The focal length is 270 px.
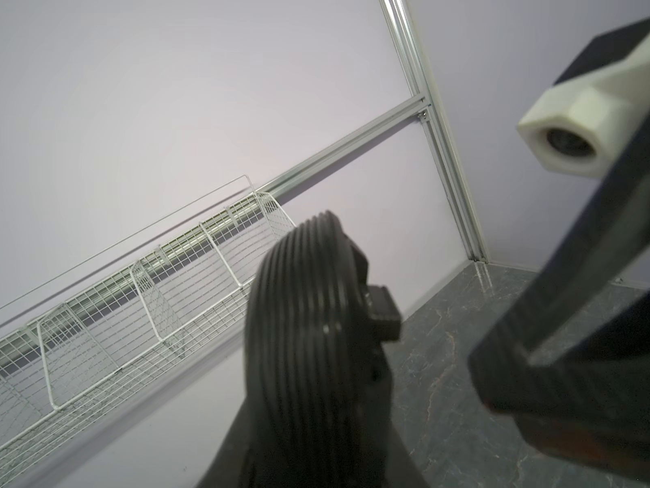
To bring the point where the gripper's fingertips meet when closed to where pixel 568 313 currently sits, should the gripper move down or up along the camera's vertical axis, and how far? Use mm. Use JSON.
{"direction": "up", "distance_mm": 36}

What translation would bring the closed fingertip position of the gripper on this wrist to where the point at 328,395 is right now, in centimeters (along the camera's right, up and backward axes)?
(0.8, 2.0, 3.8)

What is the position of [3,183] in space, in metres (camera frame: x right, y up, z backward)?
(-0.453, 0.080, -0.350)

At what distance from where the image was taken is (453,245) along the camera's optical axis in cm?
75.7

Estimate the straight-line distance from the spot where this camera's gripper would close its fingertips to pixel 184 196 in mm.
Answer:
448

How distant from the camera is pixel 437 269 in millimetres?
735

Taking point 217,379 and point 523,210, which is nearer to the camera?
point 217,379

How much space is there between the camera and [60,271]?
38.8 centimetres

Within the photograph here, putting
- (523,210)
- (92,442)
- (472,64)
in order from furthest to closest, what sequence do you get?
1. (523,210)
2. (472,64)
3. (92,442)

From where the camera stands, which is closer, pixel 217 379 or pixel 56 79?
pixel 56 79

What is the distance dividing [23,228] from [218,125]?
32.2 cm

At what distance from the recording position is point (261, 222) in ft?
1.698

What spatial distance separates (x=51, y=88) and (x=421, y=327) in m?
0.743

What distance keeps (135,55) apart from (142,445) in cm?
62.3

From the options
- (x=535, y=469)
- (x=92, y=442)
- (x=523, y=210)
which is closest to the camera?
(x=535, y=469)

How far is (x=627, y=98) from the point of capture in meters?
0.074

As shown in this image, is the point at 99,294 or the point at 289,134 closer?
the point at 99,294

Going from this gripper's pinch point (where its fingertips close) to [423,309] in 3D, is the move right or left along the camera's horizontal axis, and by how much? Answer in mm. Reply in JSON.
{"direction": "right", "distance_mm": 226}

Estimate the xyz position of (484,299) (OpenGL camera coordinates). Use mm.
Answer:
(322, -105, -586)

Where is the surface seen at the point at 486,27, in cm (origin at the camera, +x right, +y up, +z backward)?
(28.7, 36.4, -50.9)

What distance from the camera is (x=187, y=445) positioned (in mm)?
504

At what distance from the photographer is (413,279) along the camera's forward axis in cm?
69.9

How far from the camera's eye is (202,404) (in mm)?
512

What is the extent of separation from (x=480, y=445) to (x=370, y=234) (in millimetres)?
385

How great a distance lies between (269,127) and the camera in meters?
0.512

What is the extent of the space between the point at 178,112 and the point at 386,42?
472mm

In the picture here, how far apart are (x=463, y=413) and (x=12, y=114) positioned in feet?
2.470
